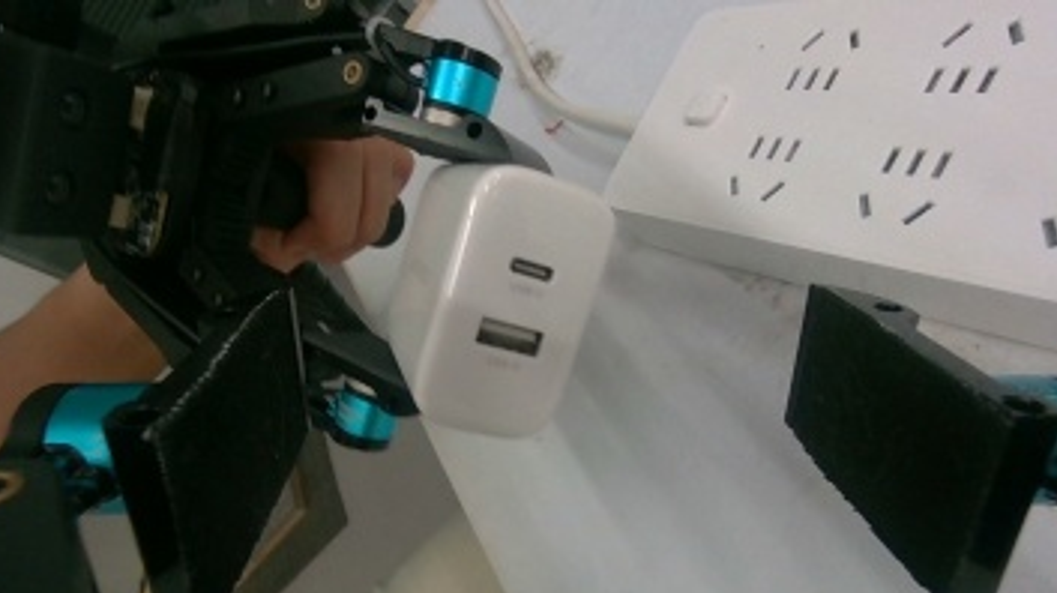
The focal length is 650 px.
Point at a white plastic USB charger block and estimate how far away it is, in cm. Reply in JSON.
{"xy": [507, 244], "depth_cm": 11.3}
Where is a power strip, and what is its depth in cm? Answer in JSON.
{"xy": [878, 151], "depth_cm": 18.0}
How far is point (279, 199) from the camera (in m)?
0.208
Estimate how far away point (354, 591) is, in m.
1.368
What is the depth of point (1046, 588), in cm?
14.6
